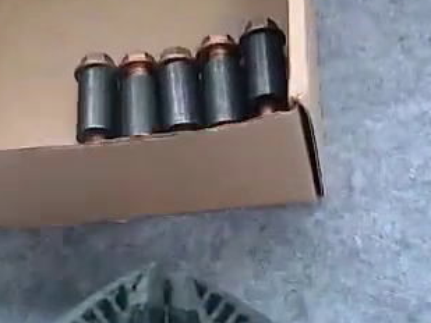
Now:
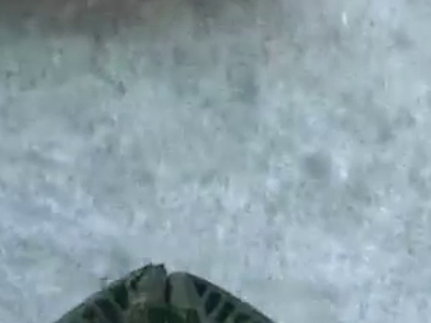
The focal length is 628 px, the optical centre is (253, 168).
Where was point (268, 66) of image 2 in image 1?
[310, 286]
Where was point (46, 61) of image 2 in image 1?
hidden
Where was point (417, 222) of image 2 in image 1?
out of view
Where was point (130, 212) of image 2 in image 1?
out of view
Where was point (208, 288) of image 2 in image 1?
on the gripper
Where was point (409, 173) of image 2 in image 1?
out of view
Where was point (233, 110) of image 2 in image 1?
out of view
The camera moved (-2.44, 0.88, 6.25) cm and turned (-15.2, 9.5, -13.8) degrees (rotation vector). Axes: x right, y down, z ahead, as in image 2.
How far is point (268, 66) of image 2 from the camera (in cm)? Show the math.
Match in image 1: (310, 286)
Lens distortion: small
With the camera's turn undone = (310, 286) rotated by (15.2, -9.5, 13.8) degrees = (197, 117)
Shift in x = 197 - 268 = -71 px
Pixels from centre = 197 - 253 = -56 px
Depth = (focal length · move right - pixels from centre · move ahead) / shift = (628 · (-2.44) - (-56) · 6.25) / (-71) = (-1532.32 - (-350)) / (-71) = -1182.32 / (-71) = 16.7 cm
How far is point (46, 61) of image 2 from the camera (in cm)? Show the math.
Match in image 1: hidden, so can't triangulate
Estimated depth ≈ 16.8 cm
